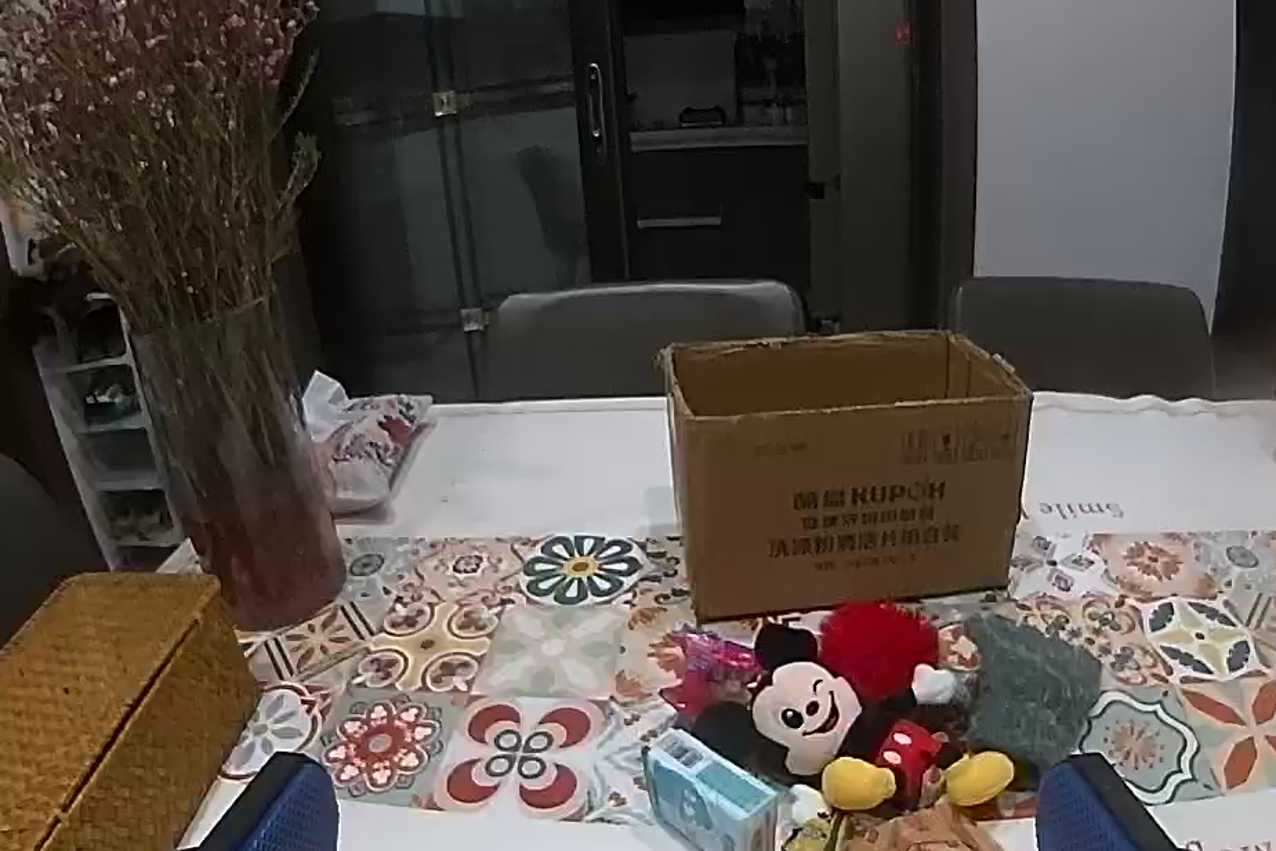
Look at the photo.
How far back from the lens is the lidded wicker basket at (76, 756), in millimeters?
354
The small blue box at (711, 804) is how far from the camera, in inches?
15.3
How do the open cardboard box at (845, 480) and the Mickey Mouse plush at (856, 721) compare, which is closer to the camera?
Mickey Mouse plush
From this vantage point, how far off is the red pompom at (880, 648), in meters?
0.477
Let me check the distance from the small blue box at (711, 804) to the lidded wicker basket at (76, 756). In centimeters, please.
33.8
